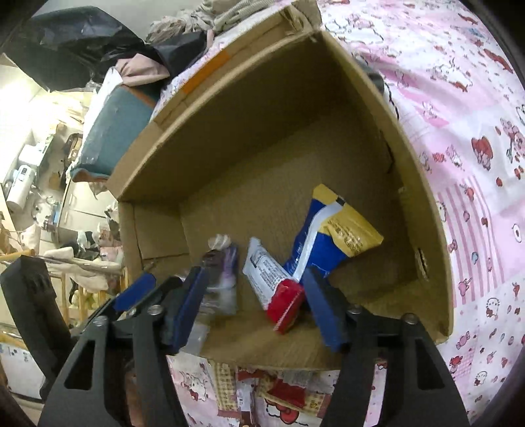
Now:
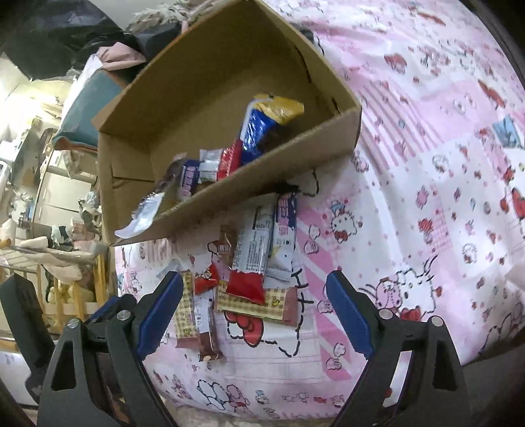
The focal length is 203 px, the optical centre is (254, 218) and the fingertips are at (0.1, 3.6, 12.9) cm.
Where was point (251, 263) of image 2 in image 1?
[297, 379]
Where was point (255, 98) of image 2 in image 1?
[320, 201]
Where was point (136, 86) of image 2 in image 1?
[161, 150]
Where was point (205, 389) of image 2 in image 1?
out of view
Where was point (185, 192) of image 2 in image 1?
[229, 284]
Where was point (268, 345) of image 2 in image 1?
[300, 425]
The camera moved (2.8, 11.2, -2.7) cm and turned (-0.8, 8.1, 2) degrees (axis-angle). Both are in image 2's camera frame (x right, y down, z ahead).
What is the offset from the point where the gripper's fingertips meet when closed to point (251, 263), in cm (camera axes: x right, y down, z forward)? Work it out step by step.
In image 1: (297, 379)
Lens distortion: too large to triangulate
Estimated depth: about 18.1 cm
Right of the camera = (x - centre x) * depth / focal length = (251 - 254) * 18.1 / 203 = -0.3 cm
Down from the camera = (y - centre y) * depth / focal length = (263 - 218) * 18.1 / 203 = 4.0 cm
Offset = (right, down, depth) - fingertips = (-0.3, 4.0, 18.1) - (0.1, 3.6, 12.9) = (-0.4, 0.4, 5.2) cm
Between the fingers? no
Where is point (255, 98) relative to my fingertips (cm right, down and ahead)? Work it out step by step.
In image 1: (320, 201)
Lens distortion: too large to triangulate
Estimated depth: about 20.1 cm
Right of the camera: about 0.2 cm
Down from the camera: about -13.6 cm
Offset = (right, down, depth) - fingertips = (0.2, -13.6, 20.1) - (0.1, 3.6, 12.9) = (0.1, -17.2, 7.2) cm
Between the fingers? no
